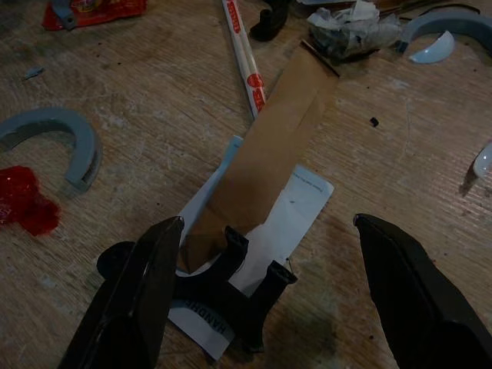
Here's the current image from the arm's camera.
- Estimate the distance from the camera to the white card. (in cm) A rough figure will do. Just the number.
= 13
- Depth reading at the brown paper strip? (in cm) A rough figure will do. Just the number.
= 14
